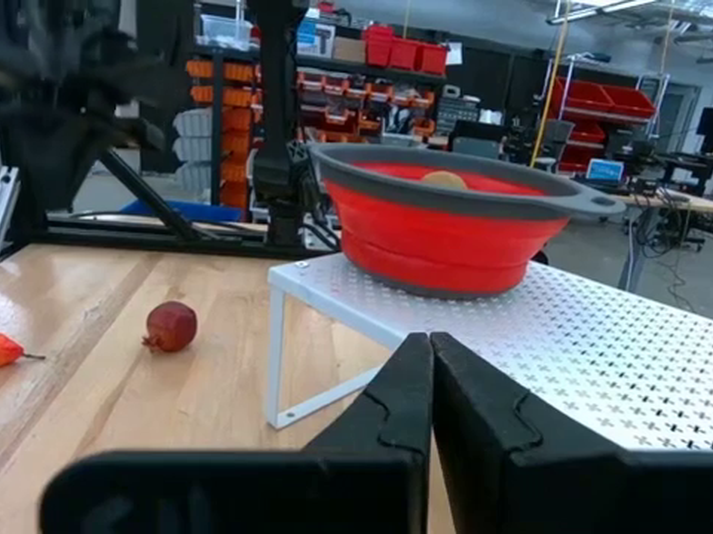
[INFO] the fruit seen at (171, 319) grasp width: 4.3 centimetres.
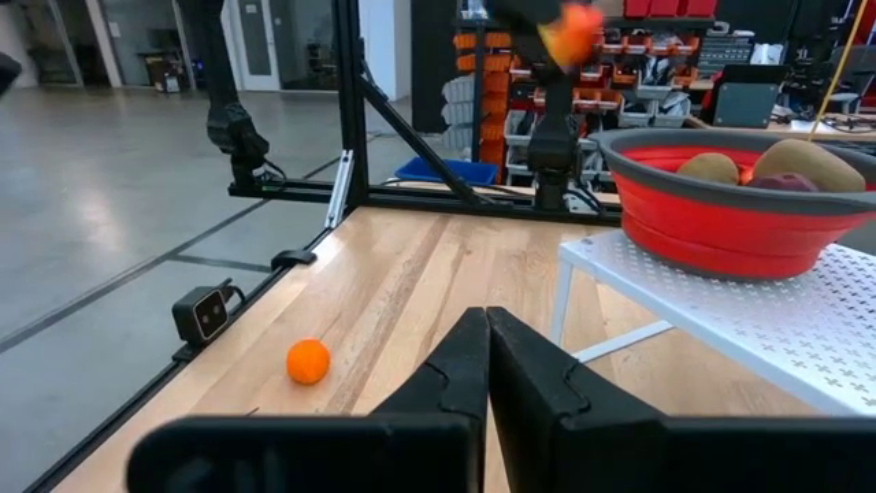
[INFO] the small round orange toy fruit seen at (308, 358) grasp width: 3.9 centimetres.
